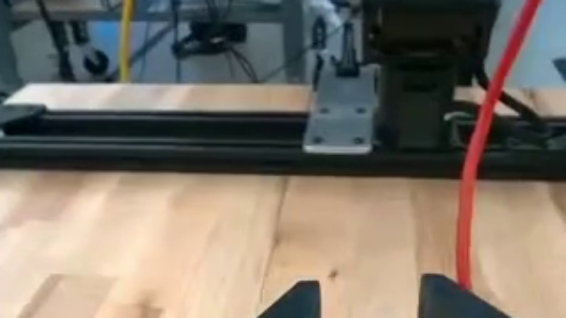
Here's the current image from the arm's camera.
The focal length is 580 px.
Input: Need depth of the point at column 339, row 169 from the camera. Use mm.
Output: It's roughly 428 mm from the lens.
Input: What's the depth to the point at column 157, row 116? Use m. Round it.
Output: 0.50 m.
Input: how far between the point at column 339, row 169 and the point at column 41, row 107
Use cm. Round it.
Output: roughly 27 cm
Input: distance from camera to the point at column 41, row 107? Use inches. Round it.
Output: Maybe 20 in.
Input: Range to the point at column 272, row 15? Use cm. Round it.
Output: About 194 cm.
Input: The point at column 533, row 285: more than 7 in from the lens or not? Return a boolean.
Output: true
